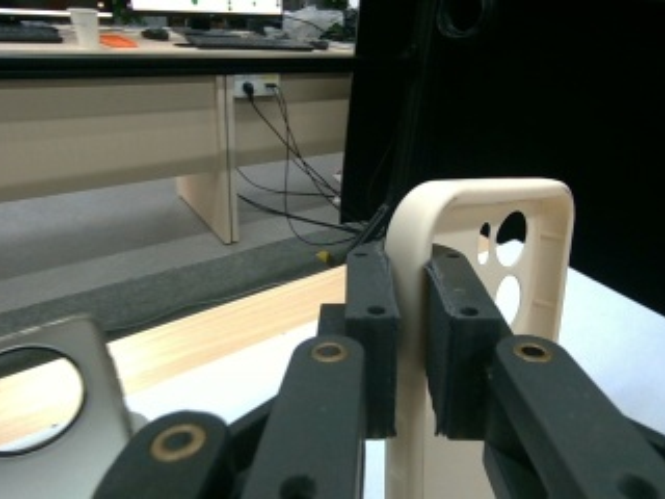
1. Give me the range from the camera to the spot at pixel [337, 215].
~2.15m
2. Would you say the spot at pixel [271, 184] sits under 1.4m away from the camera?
No
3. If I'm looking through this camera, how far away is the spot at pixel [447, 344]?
~0.08m
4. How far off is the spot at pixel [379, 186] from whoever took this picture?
~1.67m
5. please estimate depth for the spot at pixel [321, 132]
~1.86m
